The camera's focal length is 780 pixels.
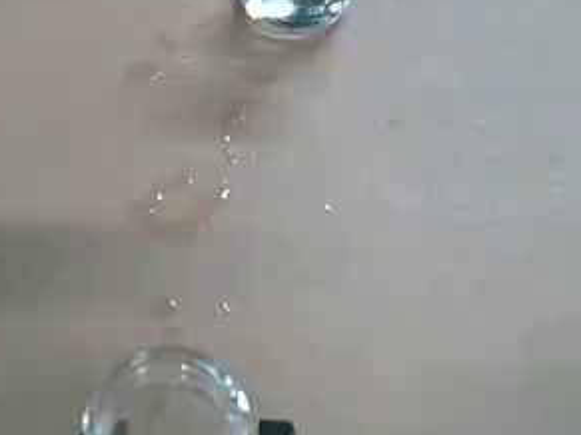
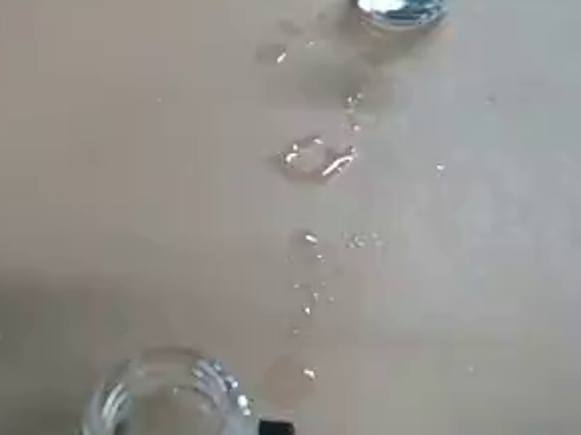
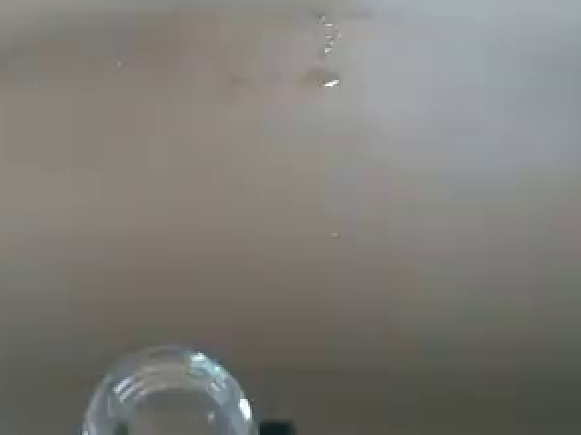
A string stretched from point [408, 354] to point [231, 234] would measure 10.4cm.
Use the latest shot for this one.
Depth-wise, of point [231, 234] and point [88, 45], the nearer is point [231, 234].
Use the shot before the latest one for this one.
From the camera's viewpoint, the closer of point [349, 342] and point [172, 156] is point [349, 342].
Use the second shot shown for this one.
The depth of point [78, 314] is 33.3cm.
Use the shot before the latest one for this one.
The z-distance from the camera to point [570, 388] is 32.0cm.
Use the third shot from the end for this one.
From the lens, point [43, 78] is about 37.0cm away.
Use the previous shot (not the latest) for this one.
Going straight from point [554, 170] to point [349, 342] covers 14.2cm.
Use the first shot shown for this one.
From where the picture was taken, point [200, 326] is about 29.9cm away.
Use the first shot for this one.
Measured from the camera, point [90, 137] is 35.0cm away.
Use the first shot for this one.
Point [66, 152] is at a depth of 34.5cm.
